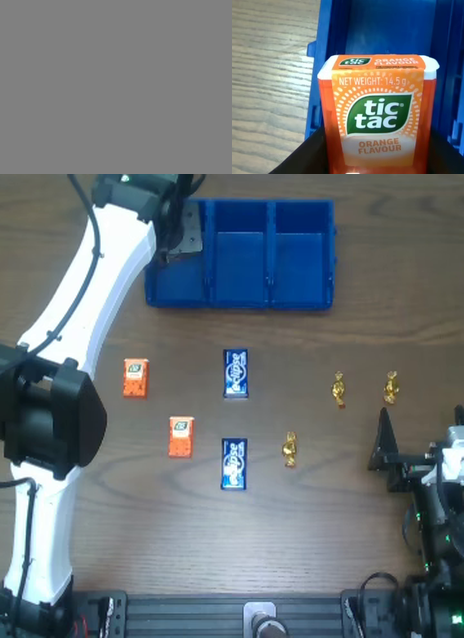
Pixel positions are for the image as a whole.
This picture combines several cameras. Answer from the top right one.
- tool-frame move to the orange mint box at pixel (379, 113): right by 0.3 centimetres, up by 2.4 centimetres, back by 1.2 centimetres
